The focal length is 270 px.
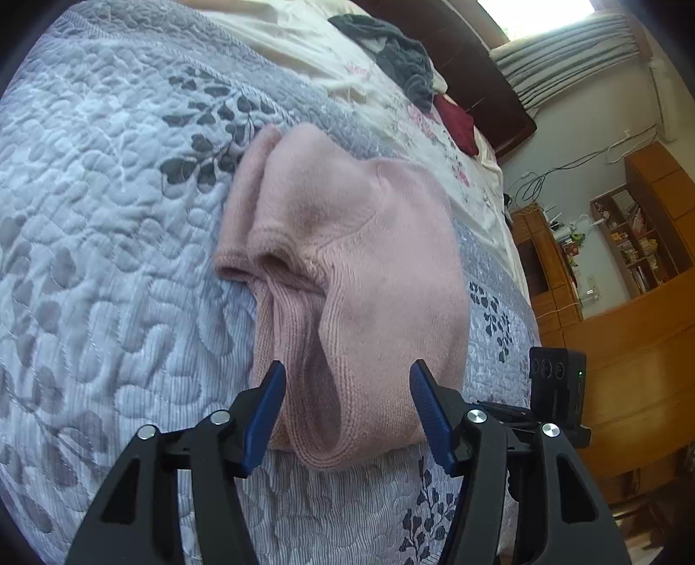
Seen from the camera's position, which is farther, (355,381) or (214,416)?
(355,381)

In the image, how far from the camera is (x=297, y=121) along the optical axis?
0.883ft

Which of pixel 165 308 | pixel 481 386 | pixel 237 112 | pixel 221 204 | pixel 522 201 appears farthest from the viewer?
pixel 522 201

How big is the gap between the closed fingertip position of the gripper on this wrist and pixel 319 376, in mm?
25

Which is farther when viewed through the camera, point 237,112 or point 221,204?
point 237,112

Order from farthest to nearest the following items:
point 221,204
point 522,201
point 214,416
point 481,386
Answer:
point 522,201, point 481,386, point 221,204, point 214,416

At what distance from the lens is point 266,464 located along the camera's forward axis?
0.421 feet

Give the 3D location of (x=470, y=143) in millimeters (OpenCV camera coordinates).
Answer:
(612, -755, 1064)

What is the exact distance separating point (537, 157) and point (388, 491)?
2.446 metres

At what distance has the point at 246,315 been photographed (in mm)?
159

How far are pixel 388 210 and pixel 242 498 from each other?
0.239 meters

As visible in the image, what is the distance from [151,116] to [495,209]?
123.9 cm

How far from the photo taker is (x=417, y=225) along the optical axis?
0.773 ft

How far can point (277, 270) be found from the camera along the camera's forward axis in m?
0.156

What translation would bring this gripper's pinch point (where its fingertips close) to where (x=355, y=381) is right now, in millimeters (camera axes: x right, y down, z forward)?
(5, 9, 0)

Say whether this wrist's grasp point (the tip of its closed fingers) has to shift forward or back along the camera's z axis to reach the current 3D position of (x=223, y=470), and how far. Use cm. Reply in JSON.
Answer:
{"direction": "back", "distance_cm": 7.8}

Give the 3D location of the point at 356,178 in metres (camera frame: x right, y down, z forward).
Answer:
(0.008, -0.099, 0.212)

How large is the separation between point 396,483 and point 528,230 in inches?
96.61

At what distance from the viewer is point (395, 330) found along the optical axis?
0.551ft

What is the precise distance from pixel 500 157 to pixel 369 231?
1986 mm

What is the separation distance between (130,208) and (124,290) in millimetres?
55

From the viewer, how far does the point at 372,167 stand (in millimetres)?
251

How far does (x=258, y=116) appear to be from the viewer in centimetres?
21.7

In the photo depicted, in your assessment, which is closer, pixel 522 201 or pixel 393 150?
pixel 393 150

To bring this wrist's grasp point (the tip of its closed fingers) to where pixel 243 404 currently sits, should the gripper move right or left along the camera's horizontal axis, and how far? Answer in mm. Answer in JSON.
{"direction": "left", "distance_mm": 36}

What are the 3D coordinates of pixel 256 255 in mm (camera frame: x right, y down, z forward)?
(-51, -23, 144)

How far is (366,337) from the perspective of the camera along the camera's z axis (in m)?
0.150
